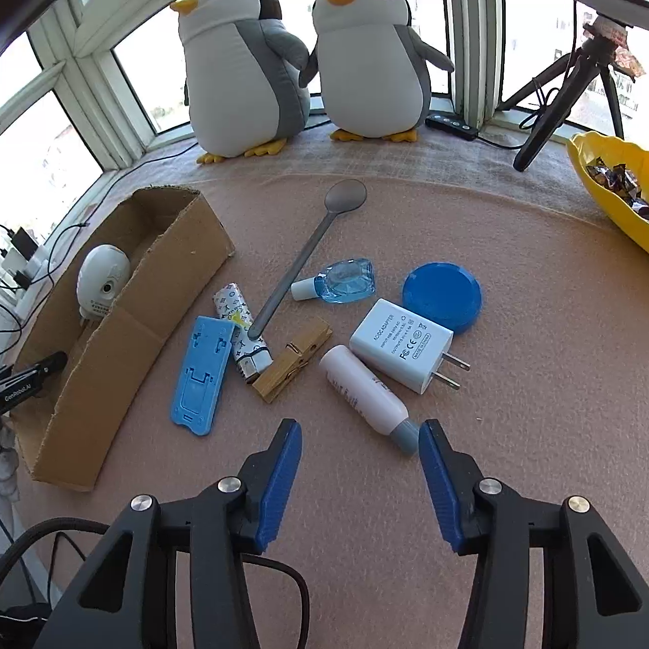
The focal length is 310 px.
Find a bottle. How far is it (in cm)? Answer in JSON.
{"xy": [365, 392], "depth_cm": 15.5}
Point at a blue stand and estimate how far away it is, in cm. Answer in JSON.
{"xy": [203, 369], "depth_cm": 18.3}
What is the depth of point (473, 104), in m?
0.264
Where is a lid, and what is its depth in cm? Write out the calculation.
Pixel: (442, 296)
Edges: (408, 274), (480, 311)
Size in the image = √((480 - 408)² + (311 - 274)²) = 81 px
True size ≈ 5.0 cm
Depth = focal length · true size / size in the image = 310 · 5.0 / 81 = 19.1 cm
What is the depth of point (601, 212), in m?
0.213
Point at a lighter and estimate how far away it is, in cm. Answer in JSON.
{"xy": [242, 329], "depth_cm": 19.3}
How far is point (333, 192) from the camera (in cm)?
24.4
